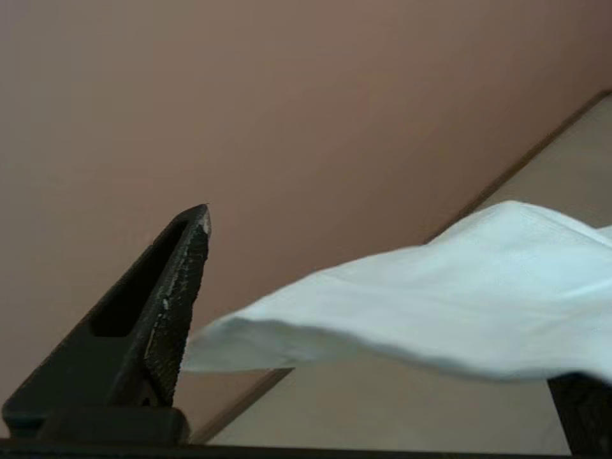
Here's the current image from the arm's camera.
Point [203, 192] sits 79.8 cm from the camera.
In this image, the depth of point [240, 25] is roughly 75.5 cm.
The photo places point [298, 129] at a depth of 88.7 cm.
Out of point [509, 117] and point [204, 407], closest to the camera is point [204, 407].
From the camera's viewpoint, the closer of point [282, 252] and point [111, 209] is point [111, 209].
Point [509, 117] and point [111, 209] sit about 124.9 cm from each other.
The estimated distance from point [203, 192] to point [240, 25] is 31.3 cm.
